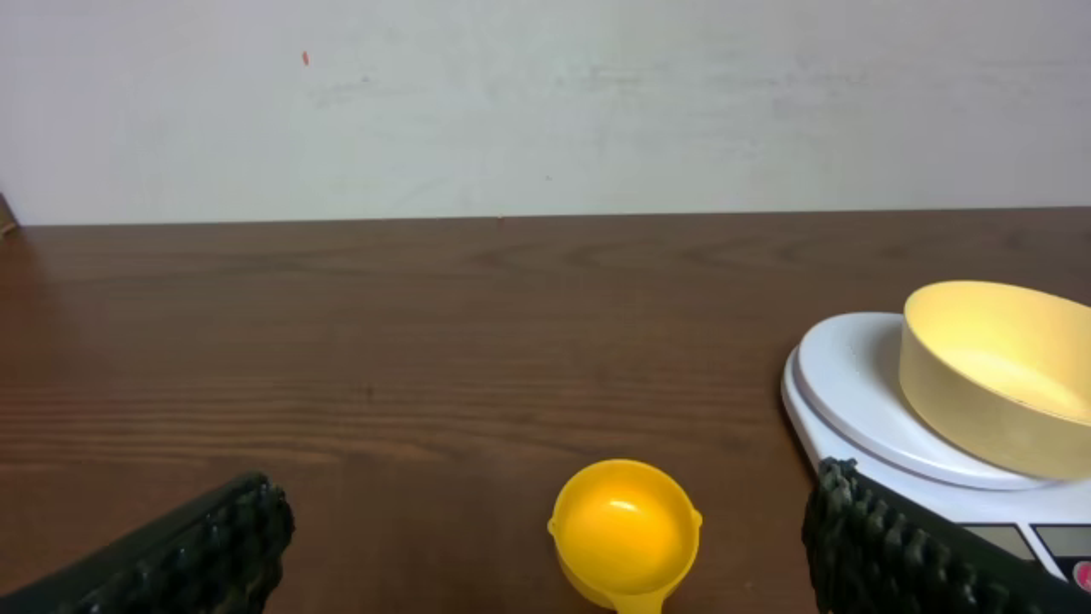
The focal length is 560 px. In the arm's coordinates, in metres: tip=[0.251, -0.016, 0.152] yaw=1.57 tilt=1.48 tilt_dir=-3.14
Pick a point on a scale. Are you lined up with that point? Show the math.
Scale: at (858, 423)
Going straight down, the gripper lands: below the image
Error right in the image ~ 0.163 m
Error up in the image ~ 0.153 m
Image right, in the arm's axes = (cos(yaw), sin(yaw)) = (cos(1.57), sin(1.57)) = (0.001, 1.000)
Image up, in the arm's axes = (-sin(yaw), cos(yaw)) = (-1.000, 0.001)
Move = error right * image right + error up * image up = 0.163 * (0.001, 1.000) + 0.153 * (-1.000, 0.001) = (-0.153, 0.163) m
New position = tip + move = (0.251, -0.016) + (-0.153, 0.163) = (0.098, 0.147) m
Length of the move = sqrt((-0.153)**2 + 0.163**2) = 0.224 m
Lined up (within 0.02 m)? 0.224 >= 0.02, so no
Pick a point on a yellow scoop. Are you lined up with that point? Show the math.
Yellow scoop: at (626, 519)
Going straight down, the gripper lands: below the image
Error right in the image ~ 0.039 m
Error up in the image ~ 0.113 m
Image right, in the arm's axes = (cos(yaw), sin(yaw)) = (cos(1.57), sin(1.57)) = (0.001, 1.000)
Image up, in the arm's axes = (-sin(yaw), cos(yaw)) = (-1.000, 0.001)
Move = error right * image right + error up * image up = 0.039 * (0.001, 1.000) + 0.113 * (-1.000, 0.001) = (-0.113, 0.039) m
New position = tip + move = (0.251, -0.016) + (-0.113, 0.039) = (0.138, 0.023) m
Length of the move = sqrt((-0.113)**2 + 0.039**2) = 0.120 m
Lined up (within 0.02 m)? 0.120 >= 0.02, so no
